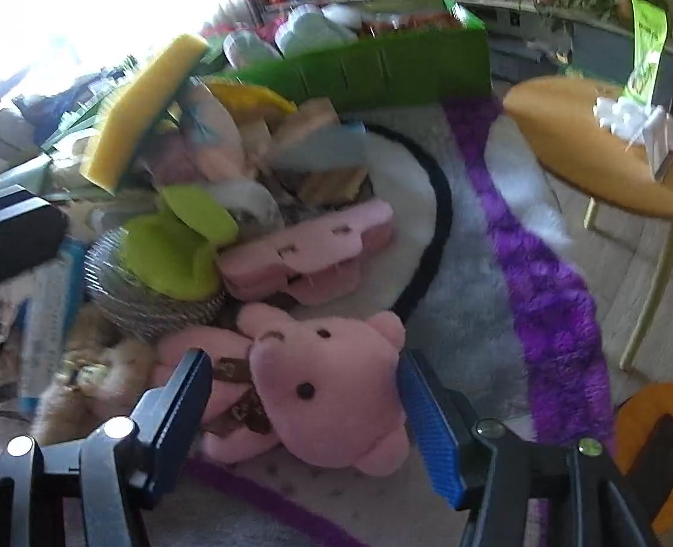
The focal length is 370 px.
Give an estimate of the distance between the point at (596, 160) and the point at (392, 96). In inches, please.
Roughly 11.7 in.
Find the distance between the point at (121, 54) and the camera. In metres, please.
Estimated at 1.922 m.
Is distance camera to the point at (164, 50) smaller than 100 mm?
no
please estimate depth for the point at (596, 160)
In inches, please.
Estimated at 14.3 in.
